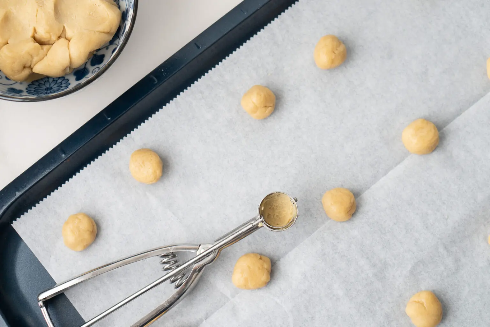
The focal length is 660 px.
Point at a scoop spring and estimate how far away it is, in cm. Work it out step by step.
Pixel: (172, 265)
Endpoints: (165, 253), (181, 285)
Size in pixels = √((181 - 165)² + (285 - 253)²) = 36 px
True size ≈ 2.5 cm
Distance from the camera = focal length · true size / size in pixels = 660 · 2.5 / 36 = 45.8 cm
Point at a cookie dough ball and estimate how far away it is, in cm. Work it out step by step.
Pixel: (251, 271)
Endpoints: (233, 283), (270, 260)
Size in pixels = √((270 - 233)² + (283 - 260)²) = 44 px
True size ≈ 3.1 cm
Distance from the camera = focal length · true size / size in pixels = 660 · 3.1 / 44 = 46.5 cm
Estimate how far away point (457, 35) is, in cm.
49.5
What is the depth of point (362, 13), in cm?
49.7
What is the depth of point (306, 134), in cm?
49.0
